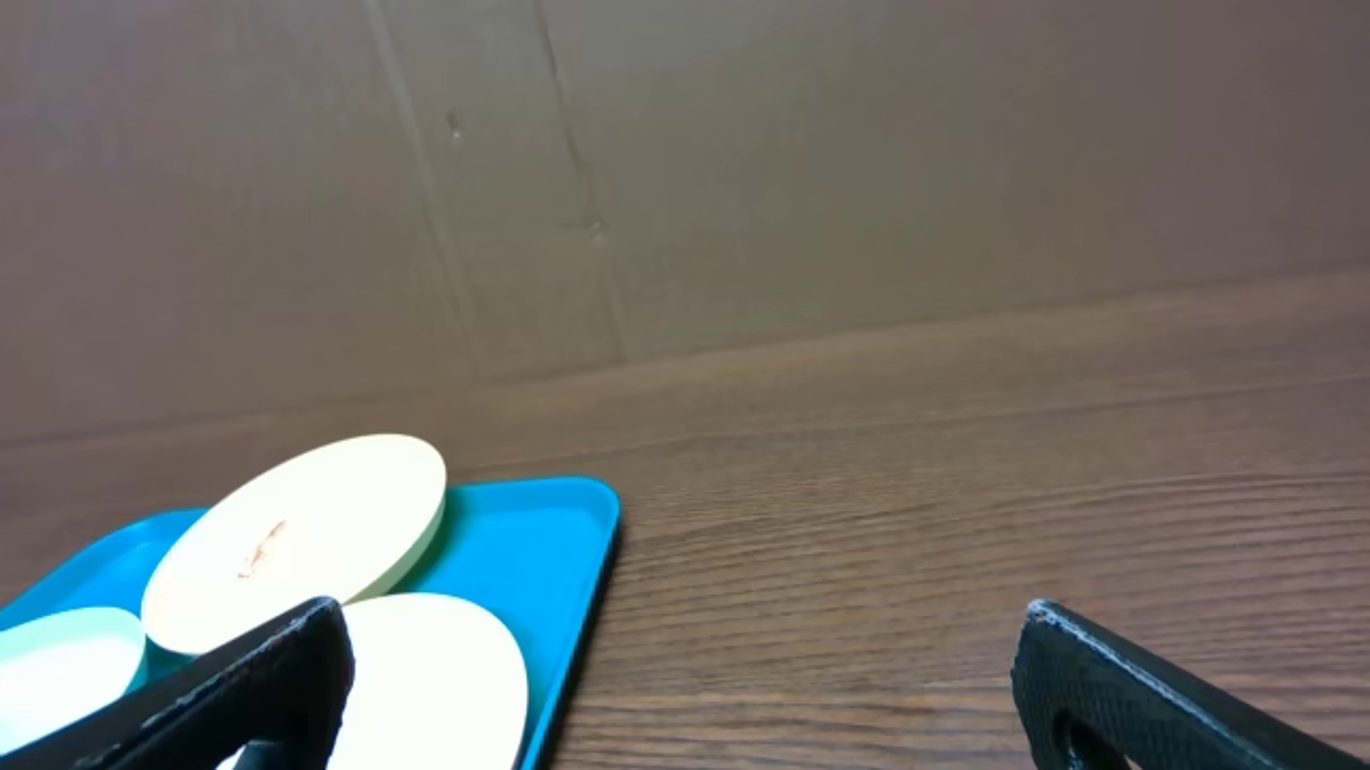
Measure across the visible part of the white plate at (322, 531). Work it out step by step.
Physical size ≈ 18.7 cm
Opposite edges: (145, 588), (444, 489)
Size in pixels = sqrt((444 - 145)^2 + (588 - 489)^2) = 315 px
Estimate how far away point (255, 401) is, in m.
0.743
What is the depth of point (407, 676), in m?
0.339
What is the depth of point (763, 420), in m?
0.500
